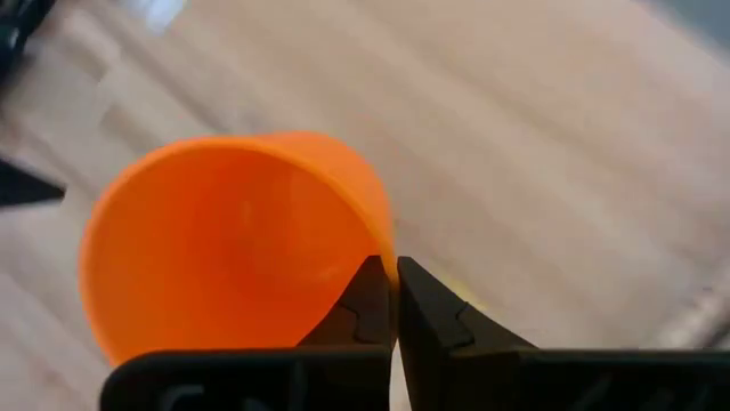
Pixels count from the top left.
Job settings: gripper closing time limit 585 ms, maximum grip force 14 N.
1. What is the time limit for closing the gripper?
585 ms
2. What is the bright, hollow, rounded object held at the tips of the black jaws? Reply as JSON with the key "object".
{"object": "cup"}
3. What distance separates the small orange cup at (228,239) from the camera, in centimeters? Return JSON.
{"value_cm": 15.8}
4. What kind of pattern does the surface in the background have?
It has a pale wood-grain pattern with plank-like strips.
5. Give me the range from the camera to point (144,250). [centimeters] Return JSON.
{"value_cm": 12.6}
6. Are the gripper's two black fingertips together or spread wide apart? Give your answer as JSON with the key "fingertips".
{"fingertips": "together"}
7. Quick one: depth of point (600,327), in centimeters? Return JSON.
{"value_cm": 27.2}
